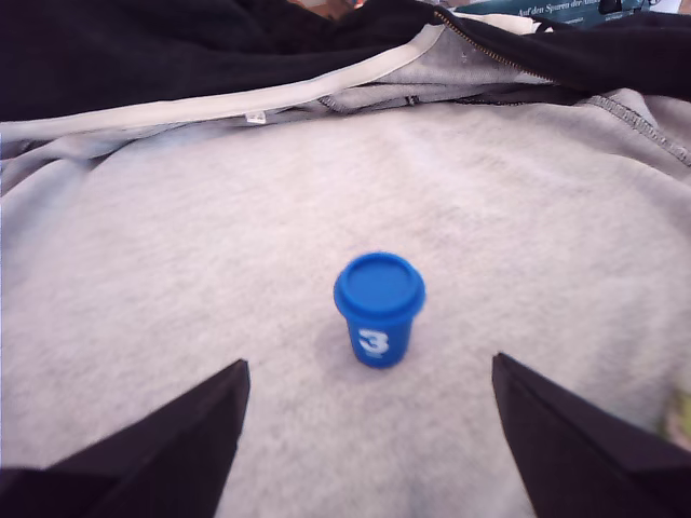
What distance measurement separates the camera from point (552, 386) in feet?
0.355

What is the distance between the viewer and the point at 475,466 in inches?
6.84

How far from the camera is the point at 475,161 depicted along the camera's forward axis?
0.320m

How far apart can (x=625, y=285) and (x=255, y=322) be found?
0.178 meters

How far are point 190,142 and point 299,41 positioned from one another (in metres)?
0.120

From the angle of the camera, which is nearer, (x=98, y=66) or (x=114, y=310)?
(x=114, y=310)

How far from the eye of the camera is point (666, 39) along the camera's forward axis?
0.322 metres

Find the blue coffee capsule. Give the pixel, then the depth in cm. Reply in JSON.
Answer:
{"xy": [379, 307], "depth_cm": 17.5}

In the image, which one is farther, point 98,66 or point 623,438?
point 98,66

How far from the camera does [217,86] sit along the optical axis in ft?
1.130

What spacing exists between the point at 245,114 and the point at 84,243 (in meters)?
0.143

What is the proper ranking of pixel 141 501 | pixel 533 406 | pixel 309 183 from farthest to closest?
1. pixel 309 183
2. pixel 533 406
3. pixel 141 501

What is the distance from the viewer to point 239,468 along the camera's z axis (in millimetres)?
176

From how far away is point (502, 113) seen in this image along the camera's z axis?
0.362 m

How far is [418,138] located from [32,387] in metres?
0.266

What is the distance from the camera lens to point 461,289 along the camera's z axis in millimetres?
237

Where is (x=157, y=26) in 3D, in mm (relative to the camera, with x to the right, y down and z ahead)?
(-135, -163, 345)

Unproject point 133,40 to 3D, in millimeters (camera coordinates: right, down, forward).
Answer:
(-148, -149, 336)
